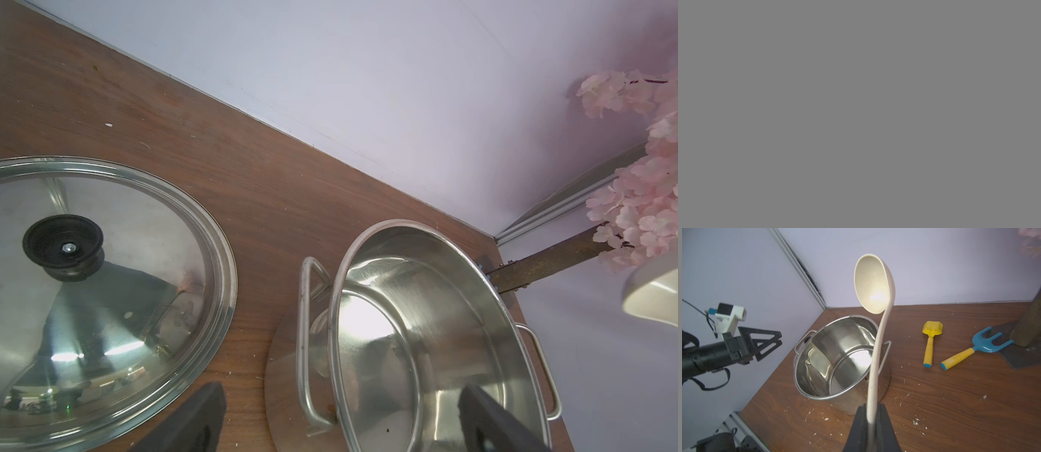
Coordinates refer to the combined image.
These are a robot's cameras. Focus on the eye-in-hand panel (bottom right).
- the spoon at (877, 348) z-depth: 0.117 meters
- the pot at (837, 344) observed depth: 0.508 meters
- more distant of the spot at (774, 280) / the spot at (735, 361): the spot at (774, 280)
